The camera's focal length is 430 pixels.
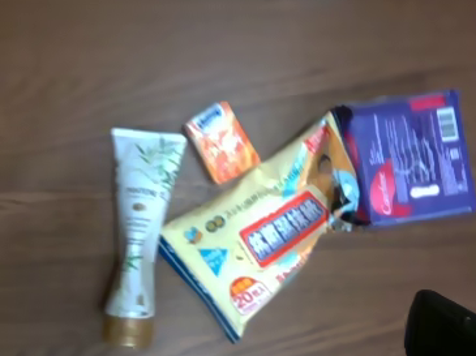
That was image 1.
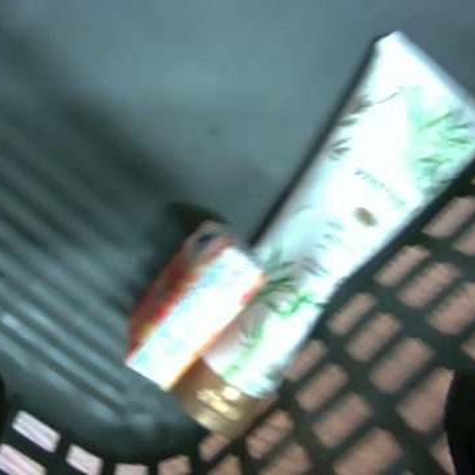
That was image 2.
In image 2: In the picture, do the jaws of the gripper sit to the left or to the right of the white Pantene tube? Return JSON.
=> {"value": "left"}
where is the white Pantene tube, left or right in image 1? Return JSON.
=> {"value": "left"}
